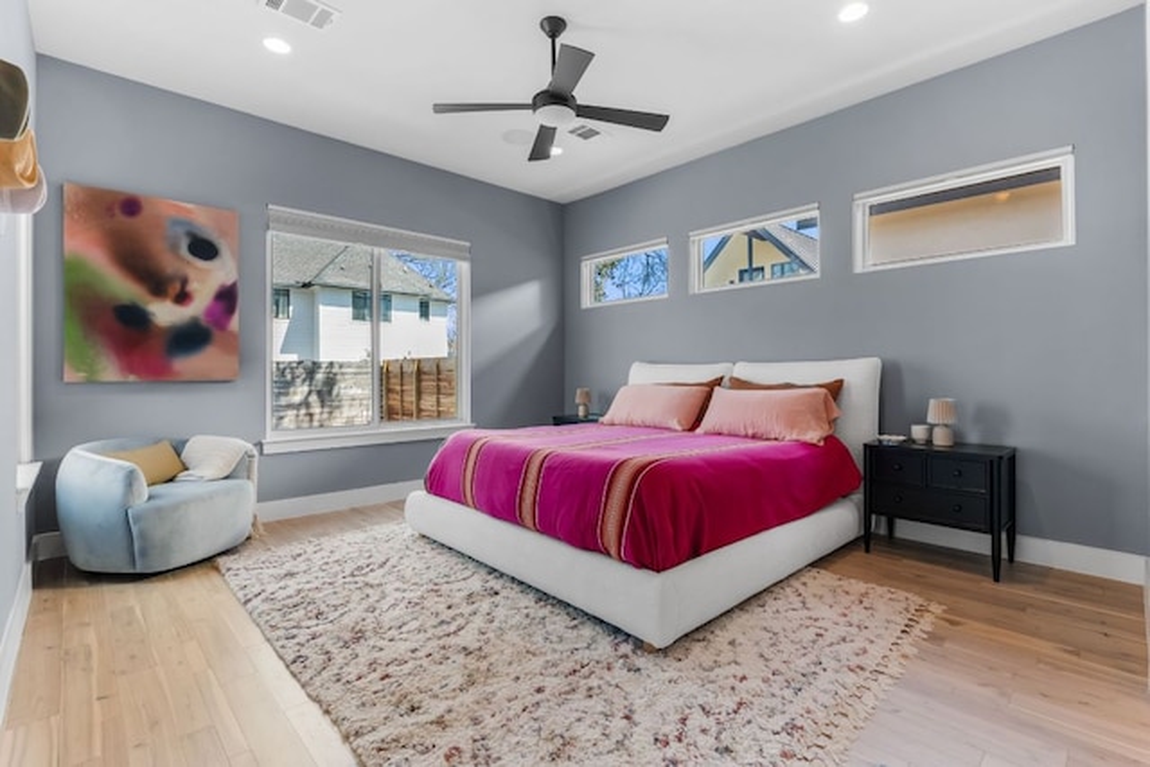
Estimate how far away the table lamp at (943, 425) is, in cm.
311.1
